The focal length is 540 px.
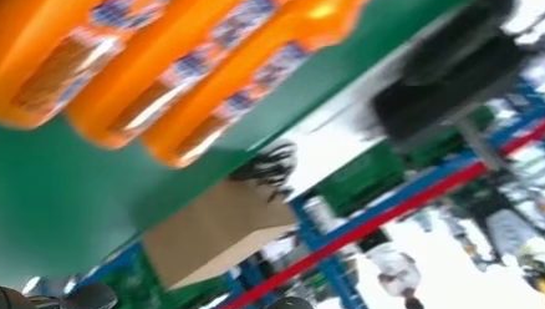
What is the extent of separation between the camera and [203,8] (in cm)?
38.3

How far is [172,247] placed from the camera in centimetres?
92.9

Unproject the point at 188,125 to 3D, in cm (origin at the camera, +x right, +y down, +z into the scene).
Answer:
(-8.2, -2.8, 51.6)

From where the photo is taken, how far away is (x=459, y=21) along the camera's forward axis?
871mm

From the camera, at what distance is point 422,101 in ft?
3.329

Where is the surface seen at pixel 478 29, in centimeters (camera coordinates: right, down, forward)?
(29.3, -18.0, 85.6)

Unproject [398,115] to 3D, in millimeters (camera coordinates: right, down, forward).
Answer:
(224, -69, 1040)

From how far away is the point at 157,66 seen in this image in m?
0.397

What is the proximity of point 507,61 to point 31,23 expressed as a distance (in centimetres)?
87.8

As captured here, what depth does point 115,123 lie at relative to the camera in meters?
0.418

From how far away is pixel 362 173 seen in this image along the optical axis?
265.7cm

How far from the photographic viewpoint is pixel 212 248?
3.011ft

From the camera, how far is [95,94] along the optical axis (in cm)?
40.0
